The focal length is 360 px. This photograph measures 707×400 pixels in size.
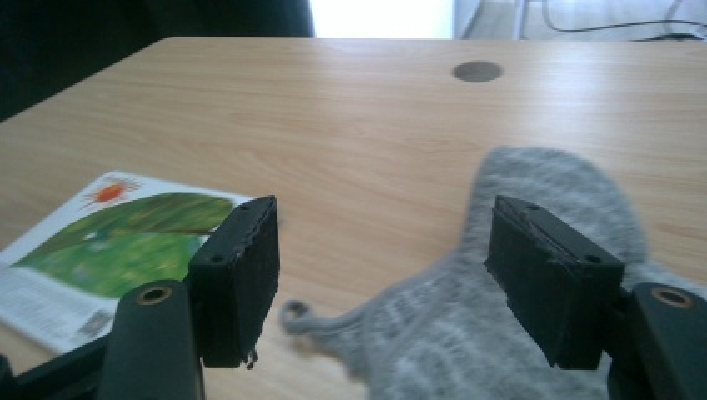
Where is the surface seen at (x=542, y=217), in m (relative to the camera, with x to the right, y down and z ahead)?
(0.046, 0.004, 0.087)

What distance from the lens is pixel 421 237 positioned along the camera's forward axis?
223mm

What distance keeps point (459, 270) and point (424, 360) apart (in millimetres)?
51

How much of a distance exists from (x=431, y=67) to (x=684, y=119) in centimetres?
22.2

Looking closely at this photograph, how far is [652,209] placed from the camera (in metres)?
0.213

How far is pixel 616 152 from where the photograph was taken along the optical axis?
25.3 cm

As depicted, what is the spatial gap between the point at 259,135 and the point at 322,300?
196 millimetres

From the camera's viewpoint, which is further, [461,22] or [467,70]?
[461,22]

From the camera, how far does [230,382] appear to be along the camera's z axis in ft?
0.575

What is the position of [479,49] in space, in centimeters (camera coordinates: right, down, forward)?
(14.5, -17.2, 40.9)

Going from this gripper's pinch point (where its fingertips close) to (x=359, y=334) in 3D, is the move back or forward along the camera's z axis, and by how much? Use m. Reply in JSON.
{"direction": "forward", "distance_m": 0.066}

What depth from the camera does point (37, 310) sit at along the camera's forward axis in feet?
0.684

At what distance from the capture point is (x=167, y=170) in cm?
32.1

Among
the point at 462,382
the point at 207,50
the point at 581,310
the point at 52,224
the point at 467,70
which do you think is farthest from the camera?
the point at 207,50

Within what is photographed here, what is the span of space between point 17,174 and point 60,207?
12.9cm

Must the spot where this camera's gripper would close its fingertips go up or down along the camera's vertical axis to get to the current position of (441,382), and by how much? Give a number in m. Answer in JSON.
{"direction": "down", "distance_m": 0.068}

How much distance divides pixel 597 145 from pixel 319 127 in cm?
22.4

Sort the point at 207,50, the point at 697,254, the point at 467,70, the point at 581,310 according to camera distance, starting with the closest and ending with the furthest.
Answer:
the point at 581,310 < the point at 697,254 < the point at 467,70 < the point at 207,50

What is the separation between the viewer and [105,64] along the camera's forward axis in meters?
1.176

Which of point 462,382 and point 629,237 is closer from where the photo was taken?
point 462,382

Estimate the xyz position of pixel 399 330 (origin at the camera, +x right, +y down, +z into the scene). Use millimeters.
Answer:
(22, 61, 171)

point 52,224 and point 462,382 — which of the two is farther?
point 52,224

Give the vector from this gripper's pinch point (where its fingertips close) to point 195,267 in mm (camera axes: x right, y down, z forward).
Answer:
(-39, 5, -42)

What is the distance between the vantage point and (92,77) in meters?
0.539

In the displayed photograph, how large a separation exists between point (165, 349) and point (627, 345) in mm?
78

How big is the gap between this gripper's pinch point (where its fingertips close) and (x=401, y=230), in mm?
120

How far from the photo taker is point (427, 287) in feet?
0.609
